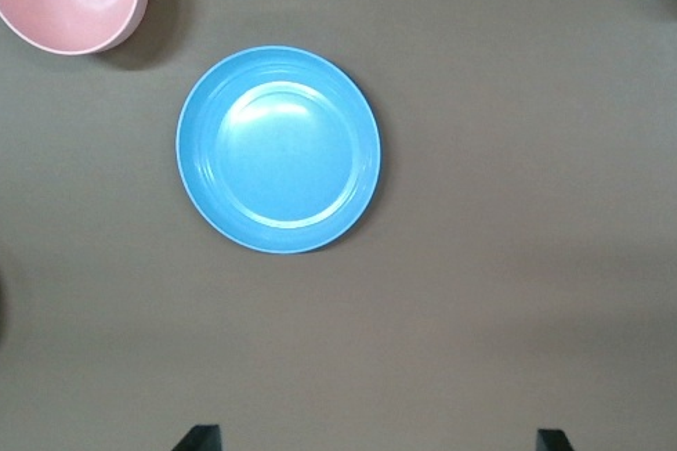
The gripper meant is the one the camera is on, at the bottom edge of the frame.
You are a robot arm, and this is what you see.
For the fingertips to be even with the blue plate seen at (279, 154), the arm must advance 387 mm.
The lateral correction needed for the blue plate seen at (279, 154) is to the left.
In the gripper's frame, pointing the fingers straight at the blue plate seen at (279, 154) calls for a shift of 125 mm left and 109 mm up.
